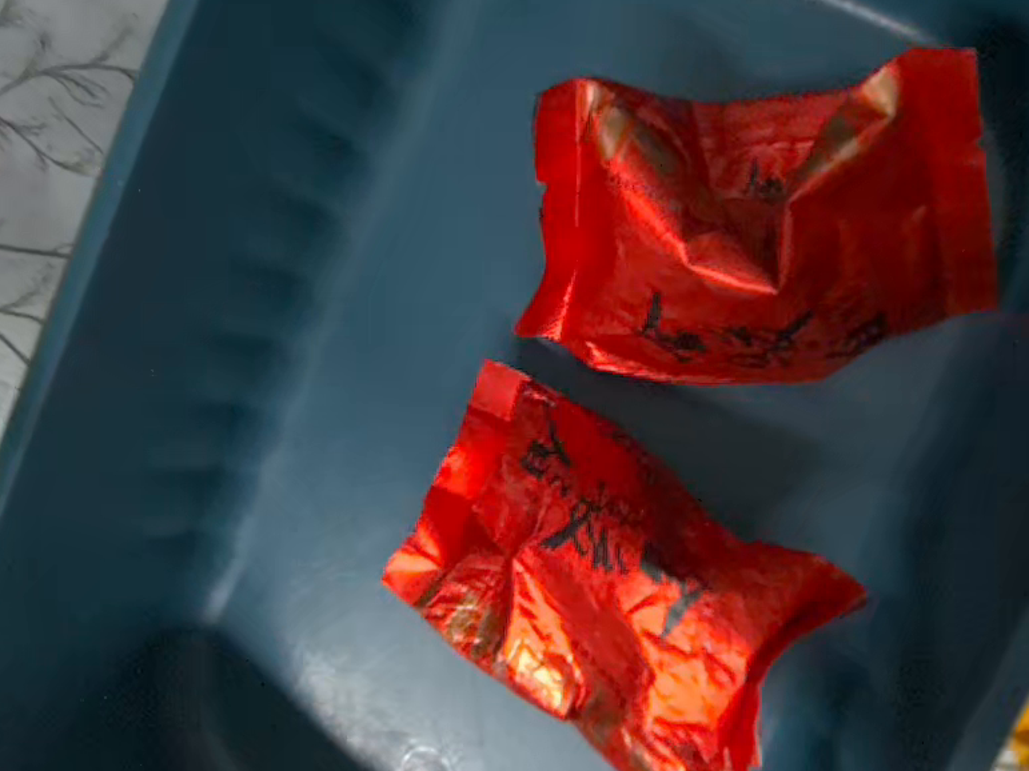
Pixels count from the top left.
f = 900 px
Determine the length of the crinkled red tea bag seen at [768, 234]. Answer in a sentence. From one end to the other, the crinkled red tea bag seen at [768, 234] is roughly 8.3 cm.
Please report the distance between the lens and the crinkled red tea bag seen at [768, 234]. Answer in a sentence. The depth of the crinkled red tea bag seen at [768, 234] is 16.3 cm.
